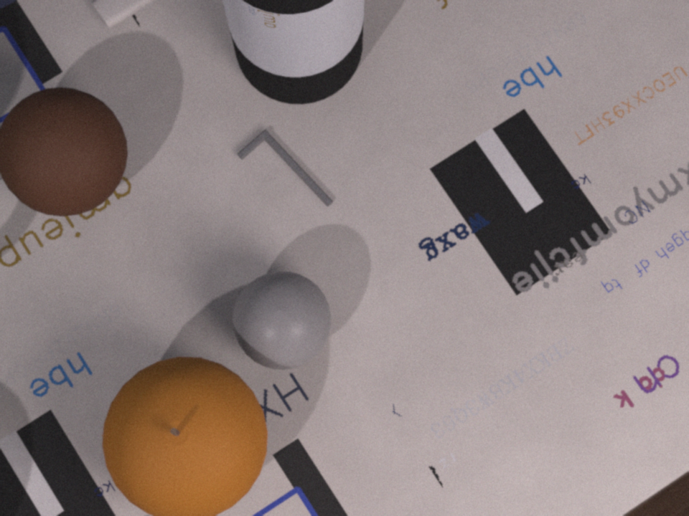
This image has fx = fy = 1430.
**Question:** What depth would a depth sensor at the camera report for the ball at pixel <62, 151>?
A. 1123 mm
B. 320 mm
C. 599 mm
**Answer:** C

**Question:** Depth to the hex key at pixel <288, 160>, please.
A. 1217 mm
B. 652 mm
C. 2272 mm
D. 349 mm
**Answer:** B

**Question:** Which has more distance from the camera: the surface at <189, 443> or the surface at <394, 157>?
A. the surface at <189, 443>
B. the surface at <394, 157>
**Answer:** B

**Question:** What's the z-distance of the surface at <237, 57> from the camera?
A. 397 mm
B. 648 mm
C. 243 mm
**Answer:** B

